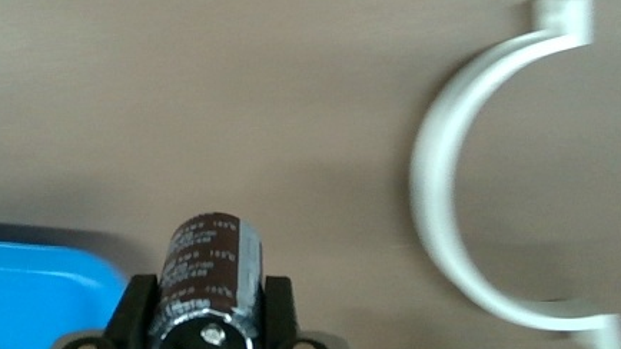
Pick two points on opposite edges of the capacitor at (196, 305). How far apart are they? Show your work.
Actual size ≈ 2.5 cm
Edges: (156, 305), (261, 305)
Apparent size = 261 − 156 = 105 px
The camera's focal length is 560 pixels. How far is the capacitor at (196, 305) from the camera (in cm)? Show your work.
Distance = focal length × actual size / apparent size = 560 × 2.5 / 105 = 13.3 cm
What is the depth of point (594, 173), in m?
0.314
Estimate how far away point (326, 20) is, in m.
0.295
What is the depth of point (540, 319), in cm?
29.8
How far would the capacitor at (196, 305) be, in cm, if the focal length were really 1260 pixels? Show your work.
Distance = focal length × actual size / apparent size = 1260 × 2.5 / 105 = 30.0 cm
